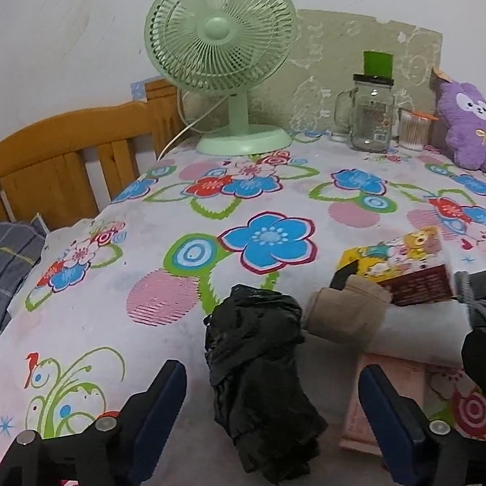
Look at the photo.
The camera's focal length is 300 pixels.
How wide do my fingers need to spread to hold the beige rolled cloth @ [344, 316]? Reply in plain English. 38 mm wide.
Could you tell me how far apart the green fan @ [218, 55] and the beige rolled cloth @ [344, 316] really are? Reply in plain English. approx 384 mm
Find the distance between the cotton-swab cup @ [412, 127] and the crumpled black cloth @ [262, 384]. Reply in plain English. It's about 578 mm.
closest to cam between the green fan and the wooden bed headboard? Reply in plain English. I'd say the green fan.
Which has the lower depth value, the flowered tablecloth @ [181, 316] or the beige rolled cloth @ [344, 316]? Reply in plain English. the beige rolled cloth
